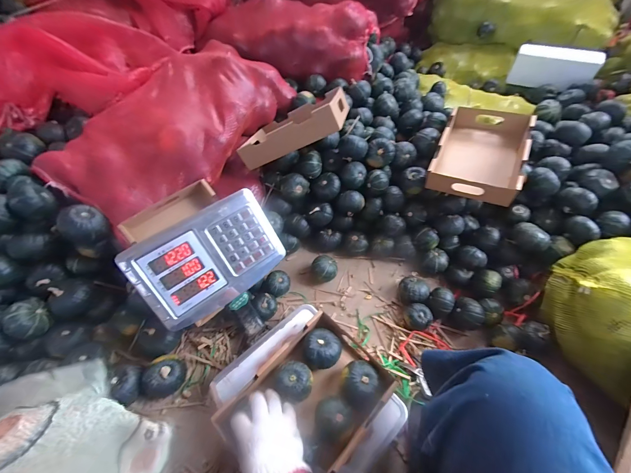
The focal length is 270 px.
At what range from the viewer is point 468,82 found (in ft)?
4.081

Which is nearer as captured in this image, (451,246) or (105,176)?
(105,176)

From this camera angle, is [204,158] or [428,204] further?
[428,204]

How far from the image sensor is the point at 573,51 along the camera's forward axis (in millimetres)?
1014

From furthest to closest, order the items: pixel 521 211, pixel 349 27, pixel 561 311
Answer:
1. pixel 349 27
2. pixel 521 211
3. pixel 561 311

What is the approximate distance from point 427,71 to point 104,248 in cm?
147.4

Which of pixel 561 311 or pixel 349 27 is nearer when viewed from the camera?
pixel 561 311

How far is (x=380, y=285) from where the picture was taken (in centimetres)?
83.0

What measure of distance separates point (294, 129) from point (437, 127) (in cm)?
48.8

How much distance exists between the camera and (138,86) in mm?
883

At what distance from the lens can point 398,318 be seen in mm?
757

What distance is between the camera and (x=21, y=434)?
225 millimetres

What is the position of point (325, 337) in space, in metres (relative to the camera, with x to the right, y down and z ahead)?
(0.021, 0.223, 0.586)

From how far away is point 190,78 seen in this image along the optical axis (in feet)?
2.784

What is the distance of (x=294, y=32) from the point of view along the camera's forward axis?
91.5cm

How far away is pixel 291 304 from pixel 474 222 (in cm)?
62.9

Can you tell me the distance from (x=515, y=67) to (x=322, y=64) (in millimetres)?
862

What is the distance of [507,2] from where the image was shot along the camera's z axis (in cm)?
118.4

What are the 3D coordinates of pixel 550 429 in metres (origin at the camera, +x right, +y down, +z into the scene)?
(0.220, 0.181, 0.249)

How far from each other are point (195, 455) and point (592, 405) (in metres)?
0.896

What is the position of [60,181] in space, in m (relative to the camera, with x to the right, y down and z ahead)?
(-0.691, -0.148, 0.721)

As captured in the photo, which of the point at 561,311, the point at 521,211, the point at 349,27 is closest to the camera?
the point at 561,311

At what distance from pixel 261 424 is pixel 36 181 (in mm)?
868
